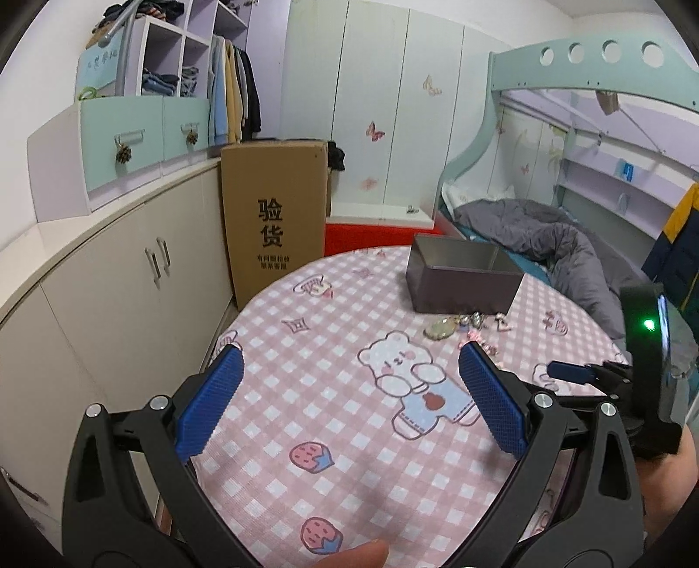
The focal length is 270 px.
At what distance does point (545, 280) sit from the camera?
101.2cm

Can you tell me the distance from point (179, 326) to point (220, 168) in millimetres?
669

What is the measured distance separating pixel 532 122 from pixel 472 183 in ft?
2.509

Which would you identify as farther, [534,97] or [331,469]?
[534,97]

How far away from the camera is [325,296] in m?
0.344

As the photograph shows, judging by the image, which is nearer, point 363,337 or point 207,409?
point 207,409

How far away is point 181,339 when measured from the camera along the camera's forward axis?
764 millimetres

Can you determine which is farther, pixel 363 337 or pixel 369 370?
pixel 363 337

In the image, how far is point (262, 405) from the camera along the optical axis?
0.200m

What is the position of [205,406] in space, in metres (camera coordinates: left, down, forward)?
(0.050, 0.046, 0.073)

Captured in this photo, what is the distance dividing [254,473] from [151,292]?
2.181 feet

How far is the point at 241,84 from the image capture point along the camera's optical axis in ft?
3.510

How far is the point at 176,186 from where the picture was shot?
0.691 m

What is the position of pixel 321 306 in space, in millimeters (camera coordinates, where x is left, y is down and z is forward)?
(37, 45, 325)

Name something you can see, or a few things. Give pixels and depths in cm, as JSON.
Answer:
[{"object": "jewelry", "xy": [463, 326], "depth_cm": 31.2}, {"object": "red bench", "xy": [371, 236], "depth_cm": 154.1}, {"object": "tall cardboard box", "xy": [275, 219], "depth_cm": 109.8}]

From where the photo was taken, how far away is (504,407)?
0.068 metres

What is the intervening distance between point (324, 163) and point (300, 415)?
3.168 feet

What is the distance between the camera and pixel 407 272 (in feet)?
1.261
